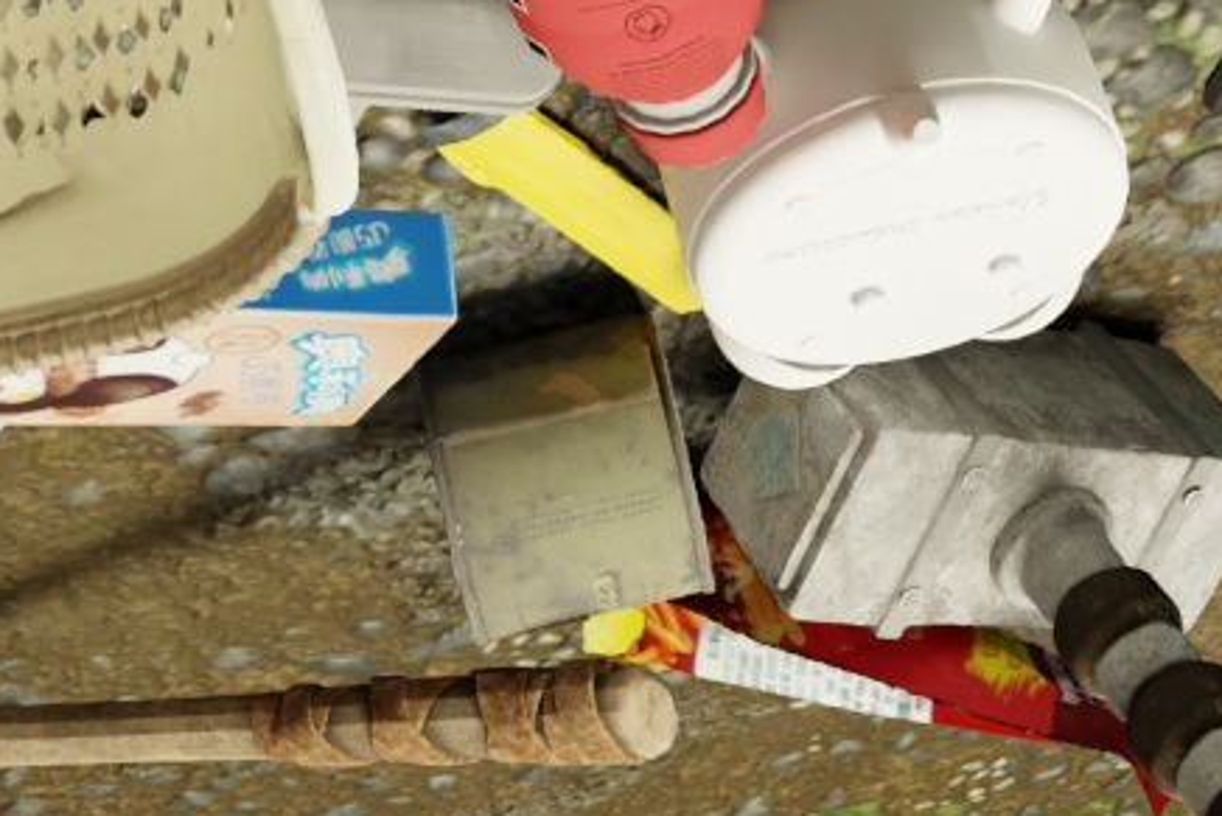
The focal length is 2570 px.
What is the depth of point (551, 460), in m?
0.747
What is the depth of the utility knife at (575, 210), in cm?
73.8
